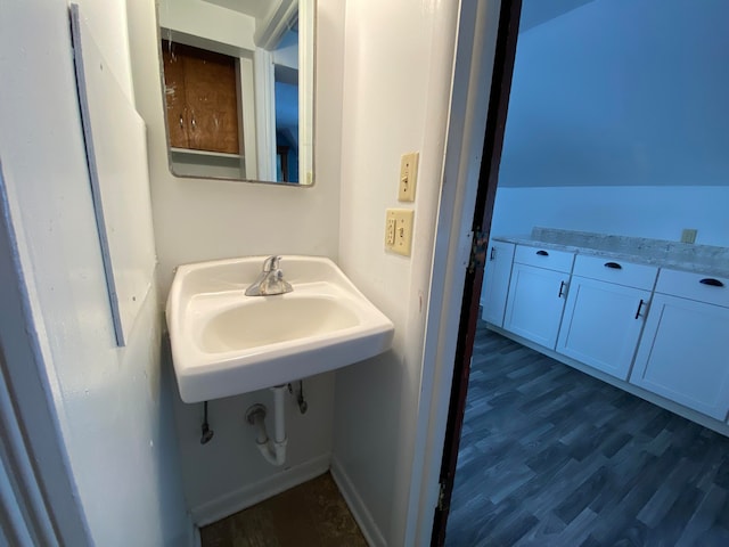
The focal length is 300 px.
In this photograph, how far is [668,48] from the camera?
4.52 ft

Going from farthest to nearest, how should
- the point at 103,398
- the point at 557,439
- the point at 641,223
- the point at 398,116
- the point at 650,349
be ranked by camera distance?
the point at 641,223, the point at 650,349, the point at 557,439, the point at 398,116, the point at 103,398

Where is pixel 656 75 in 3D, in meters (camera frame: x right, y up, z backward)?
(1.47, 0.99, -1.50)

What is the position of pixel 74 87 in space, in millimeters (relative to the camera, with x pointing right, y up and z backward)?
(-313, 201, -321)

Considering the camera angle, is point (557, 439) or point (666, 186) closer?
point (557, 439)

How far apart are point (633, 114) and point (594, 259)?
865 mm

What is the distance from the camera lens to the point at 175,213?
0.87 metres

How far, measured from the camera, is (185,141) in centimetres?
87

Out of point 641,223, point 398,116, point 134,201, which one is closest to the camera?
point 134,201

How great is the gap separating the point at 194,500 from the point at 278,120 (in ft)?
4.53

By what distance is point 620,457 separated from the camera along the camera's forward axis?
142 cm

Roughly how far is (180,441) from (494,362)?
6.55 ft

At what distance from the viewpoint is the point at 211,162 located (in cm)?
91

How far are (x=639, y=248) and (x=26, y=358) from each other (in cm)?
302

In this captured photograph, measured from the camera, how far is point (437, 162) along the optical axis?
2.08 ft

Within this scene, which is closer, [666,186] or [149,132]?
[149,132]

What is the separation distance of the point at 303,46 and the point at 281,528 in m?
1.69

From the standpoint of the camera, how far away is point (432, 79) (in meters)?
0.62

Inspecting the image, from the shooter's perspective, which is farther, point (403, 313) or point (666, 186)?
point (666, 186)

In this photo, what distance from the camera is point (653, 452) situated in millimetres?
1457

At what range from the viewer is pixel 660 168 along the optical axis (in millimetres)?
1944

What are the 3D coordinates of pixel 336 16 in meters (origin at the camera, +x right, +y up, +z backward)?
(-0.09, 0.85, -0.99)

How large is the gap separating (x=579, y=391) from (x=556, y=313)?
55cm
